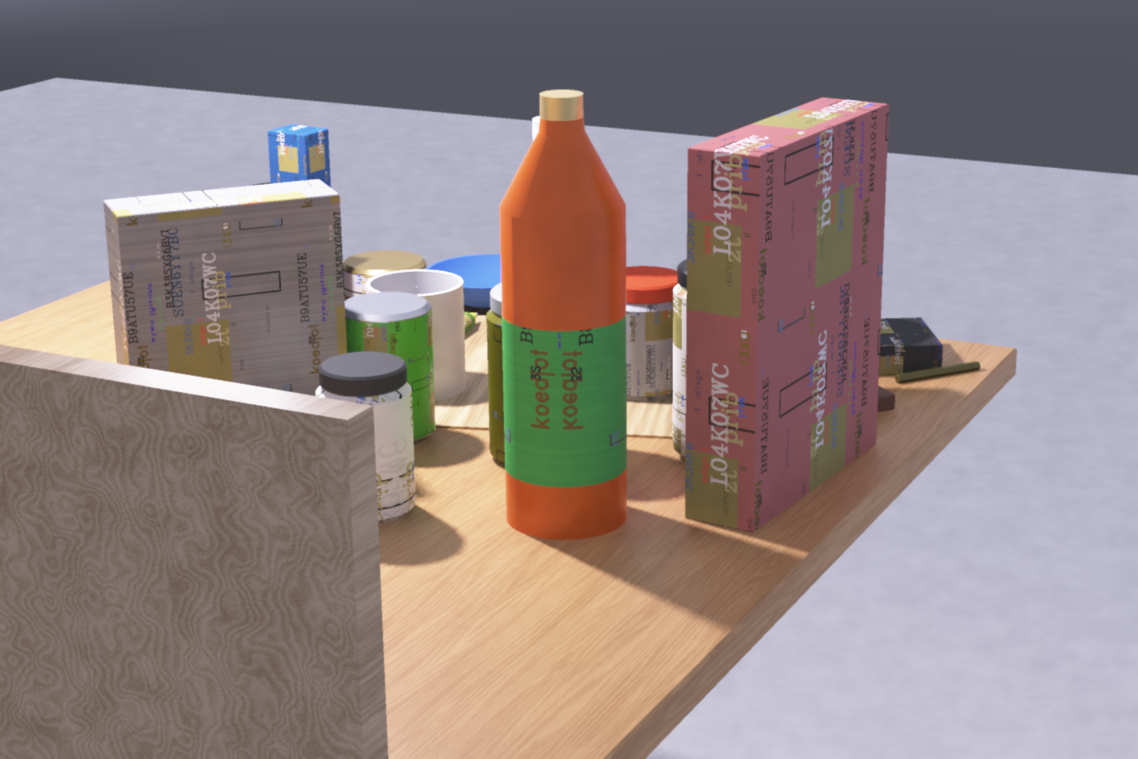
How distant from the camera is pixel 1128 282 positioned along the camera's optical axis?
16.507ft

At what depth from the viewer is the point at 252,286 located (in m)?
1.571

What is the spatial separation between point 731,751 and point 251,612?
199.4cm

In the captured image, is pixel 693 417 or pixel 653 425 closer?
pixel 693 417

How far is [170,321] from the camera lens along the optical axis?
5.099ft

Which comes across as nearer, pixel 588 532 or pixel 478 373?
pixel 588 532

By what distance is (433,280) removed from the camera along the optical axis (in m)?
1.799

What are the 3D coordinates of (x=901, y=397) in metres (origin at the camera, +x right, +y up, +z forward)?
(0.282, -0.015, 1.761)

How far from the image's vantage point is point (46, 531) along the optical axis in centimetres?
95.4

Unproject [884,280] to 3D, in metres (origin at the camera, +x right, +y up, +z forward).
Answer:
(0.770, 0.242, 5.070)

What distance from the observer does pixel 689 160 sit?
4.676ft

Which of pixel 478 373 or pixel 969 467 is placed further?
pixel 969 467

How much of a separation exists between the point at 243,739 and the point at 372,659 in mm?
81

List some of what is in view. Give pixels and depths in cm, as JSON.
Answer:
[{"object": "bottle", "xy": [564, 333], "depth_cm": 142.5}]

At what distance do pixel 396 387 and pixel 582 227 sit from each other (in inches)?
7.39

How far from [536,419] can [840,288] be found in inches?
10.28

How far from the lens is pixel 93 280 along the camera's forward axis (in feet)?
16.889

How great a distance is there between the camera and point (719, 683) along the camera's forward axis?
119.01 inches
